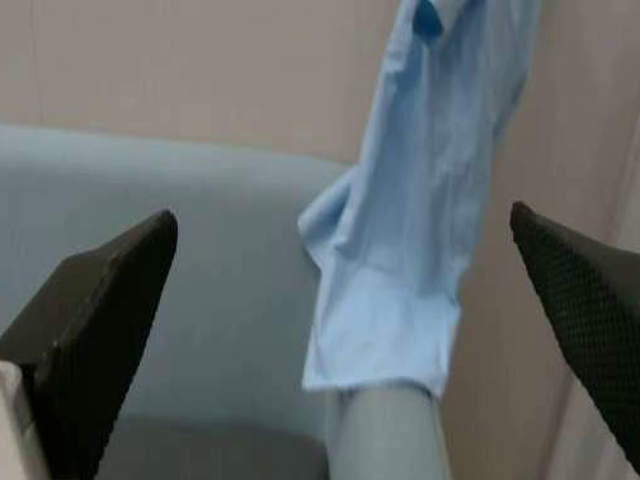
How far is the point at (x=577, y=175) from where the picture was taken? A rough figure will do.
In this image, the depth of the point at (x=577, y=175) is roughly 71 cm.

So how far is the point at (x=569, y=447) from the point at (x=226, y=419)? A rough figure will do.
A string stretched from the point at (x=569, y=447) to the point at (x=226, y=419) would measure 65 cm.

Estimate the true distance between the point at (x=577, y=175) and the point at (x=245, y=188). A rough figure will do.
The 3D distance between the point at (x=577, y=175) and the point at (x=245, y=188) comes to 57 cm.

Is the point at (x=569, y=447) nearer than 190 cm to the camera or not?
Yes.

